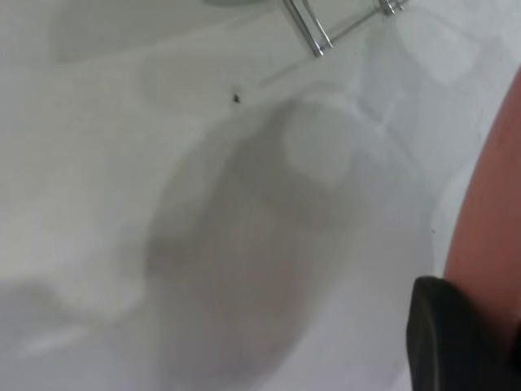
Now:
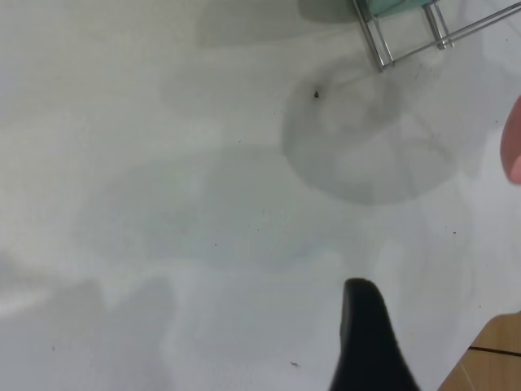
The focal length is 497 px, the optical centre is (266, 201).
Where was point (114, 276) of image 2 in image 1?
out of view
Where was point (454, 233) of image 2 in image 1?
[434, 232]
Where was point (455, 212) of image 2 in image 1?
[432, 207]
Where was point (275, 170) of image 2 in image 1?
[197, 204]
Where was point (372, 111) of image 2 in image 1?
[313, 105]
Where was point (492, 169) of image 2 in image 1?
[468, 148]
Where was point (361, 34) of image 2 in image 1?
[286, 14]
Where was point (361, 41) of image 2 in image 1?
[288, 21]
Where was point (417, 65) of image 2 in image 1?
[362, 39]
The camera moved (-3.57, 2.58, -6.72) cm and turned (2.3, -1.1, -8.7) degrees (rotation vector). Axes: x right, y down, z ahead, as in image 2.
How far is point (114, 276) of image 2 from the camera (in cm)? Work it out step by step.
Match in image 1: out of view, so can't triangulate
Depth ≈ 25.4 cm
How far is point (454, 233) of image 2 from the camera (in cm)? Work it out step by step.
Match in image 1: (434, 232)
Lens distortion: small
Corrected for the turn = (434, 232) rotated by (-2.3, 1.1, 8.7) degrees = (437, 278)
Disparity in y = 278 - 233 = 45 px
Pixels from centre = 278 - 201 = 77 px
Depth = (focal length * move down - pixels from centre * move ahead) / disparity = (497 * 2.58 - 77 * (-6.72)) / 45 = (1282.26 - (-517.44)) / 45 = 1799.7 / 45 = 40.0 cm
